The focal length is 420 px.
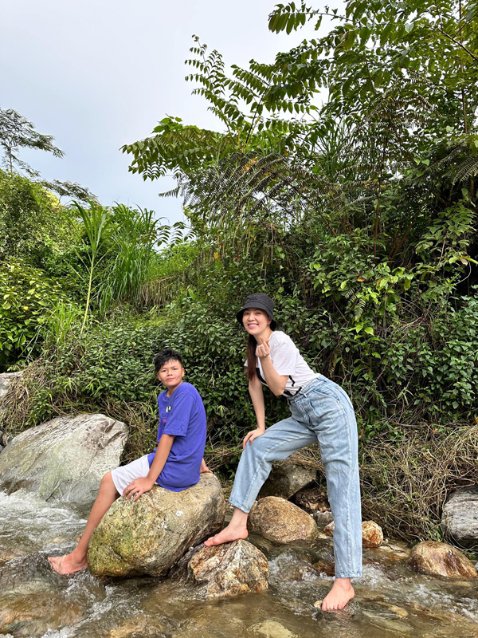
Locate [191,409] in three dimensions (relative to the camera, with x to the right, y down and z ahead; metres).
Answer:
(-0.34, 0.65, 3.00)

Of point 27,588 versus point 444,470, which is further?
point 444,470

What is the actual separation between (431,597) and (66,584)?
2.31 metres

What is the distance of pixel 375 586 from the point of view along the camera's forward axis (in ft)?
9.03

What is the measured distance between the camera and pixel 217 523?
10.8ft

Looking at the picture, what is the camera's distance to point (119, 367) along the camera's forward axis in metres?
5.17

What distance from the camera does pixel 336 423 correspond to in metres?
2.62

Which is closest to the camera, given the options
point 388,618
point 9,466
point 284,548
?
point 388,618

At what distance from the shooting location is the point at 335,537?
100 inches

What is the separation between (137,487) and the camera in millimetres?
2809

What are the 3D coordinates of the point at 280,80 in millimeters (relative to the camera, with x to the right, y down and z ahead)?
(540, -3079, 5359)

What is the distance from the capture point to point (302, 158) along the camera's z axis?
18.6 feet

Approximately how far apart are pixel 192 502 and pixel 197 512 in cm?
8

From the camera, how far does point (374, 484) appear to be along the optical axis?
3840mm

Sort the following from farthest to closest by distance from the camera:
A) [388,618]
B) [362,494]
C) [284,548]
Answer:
[362,494] → [284,548] → [388,618]

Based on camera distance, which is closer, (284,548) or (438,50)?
(284,548)

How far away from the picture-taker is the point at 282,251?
471 cm

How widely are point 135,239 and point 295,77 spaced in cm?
442

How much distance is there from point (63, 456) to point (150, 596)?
2.33 metres

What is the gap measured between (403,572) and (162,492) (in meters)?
1.79

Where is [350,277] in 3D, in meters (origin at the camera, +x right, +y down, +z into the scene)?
(1.12, -0.42, 4.20)

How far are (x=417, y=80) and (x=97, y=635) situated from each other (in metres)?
5.50
